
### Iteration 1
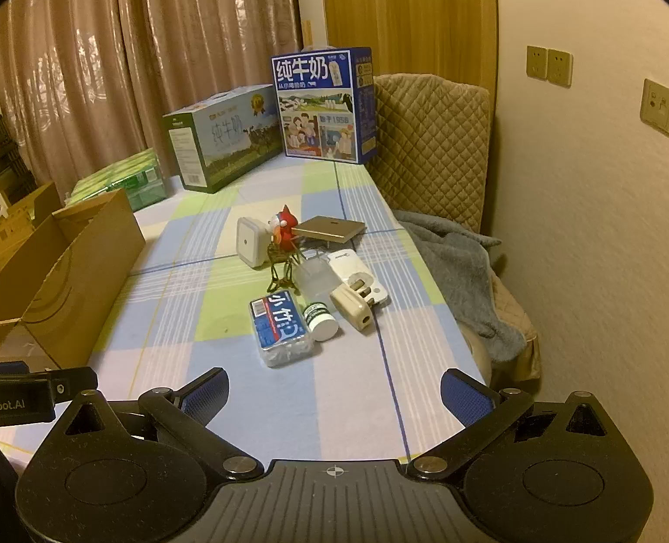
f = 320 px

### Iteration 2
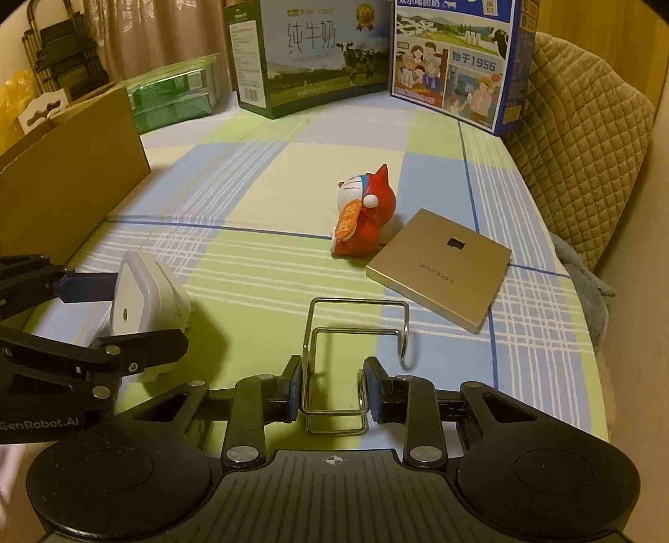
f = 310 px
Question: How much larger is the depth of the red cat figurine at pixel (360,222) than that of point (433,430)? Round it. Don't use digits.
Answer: fifteen centimetres

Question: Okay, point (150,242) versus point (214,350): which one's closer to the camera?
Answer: point (214,350)

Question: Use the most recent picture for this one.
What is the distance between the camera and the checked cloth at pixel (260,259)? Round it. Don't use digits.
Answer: twenty-four centimetres

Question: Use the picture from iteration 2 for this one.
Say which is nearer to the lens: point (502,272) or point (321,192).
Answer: point (502,272)

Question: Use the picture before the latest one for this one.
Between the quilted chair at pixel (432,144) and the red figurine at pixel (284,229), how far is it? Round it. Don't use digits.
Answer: fifty-seven centimetres

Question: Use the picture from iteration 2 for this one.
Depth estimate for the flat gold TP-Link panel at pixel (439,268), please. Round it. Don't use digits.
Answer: twenty-one centimetres

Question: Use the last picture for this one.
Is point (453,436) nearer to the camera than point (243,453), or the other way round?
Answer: point (243,453)

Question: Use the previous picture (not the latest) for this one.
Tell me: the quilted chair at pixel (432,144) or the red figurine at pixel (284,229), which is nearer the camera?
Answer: the red figurine

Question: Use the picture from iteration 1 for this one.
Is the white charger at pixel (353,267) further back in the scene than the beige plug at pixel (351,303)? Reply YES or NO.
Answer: YES

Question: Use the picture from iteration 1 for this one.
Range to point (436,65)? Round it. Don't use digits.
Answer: seventy-five centimetres

